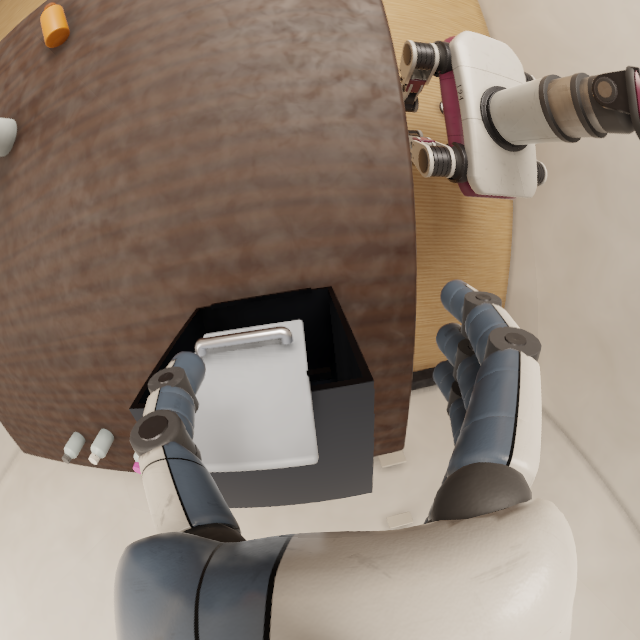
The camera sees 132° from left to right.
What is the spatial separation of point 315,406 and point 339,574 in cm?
22.0

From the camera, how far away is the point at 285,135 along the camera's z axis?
353 millimetres

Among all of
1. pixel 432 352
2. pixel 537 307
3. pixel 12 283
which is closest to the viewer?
pixel 12 283

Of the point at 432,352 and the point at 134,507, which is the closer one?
the point at 134,507

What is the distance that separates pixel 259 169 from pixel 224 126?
0.308 ft

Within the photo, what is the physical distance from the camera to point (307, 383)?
22.9 cm

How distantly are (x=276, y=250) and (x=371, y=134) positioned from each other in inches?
9.60

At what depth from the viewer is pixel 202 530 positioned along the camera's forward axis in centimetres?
4.9

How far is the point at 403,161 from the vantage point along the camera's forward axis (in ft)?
1.263

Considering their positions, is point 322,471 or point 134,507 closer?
point 322,471

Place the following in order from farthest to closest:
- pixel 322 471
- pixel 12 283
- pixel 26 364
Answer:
1. pixel 26 364
2. pixel 12 283
3. pixel 322 471

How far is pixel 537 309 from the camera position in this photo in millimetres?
1119

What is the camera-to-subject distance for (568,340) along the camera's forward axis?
0.916m

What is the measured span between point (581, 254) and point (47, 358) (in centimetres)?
185.4

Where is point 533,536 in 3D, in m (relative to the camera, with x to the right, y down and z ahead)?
(0.026, 0.027, 0.019)

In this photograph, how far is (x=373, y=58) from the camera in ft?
0.988

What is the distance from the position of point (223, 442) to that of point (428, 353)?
146.6cm

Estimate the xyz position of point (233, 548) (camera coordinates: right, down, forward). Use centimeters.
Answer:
(-1.3, 3.4, 3.0)

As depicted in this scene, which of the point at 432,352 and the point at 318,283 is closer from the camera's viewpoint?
the point at 318,283

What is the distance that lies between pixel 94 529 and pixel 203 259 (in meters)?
1.402

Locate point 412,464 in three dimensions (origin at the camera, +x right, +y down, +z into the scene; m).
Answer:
(0.398, 0.622, 1.038)

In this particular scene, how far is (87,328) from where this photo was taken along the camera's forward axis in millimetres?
442

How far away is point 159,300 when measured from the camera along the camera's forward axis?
1.445 feet
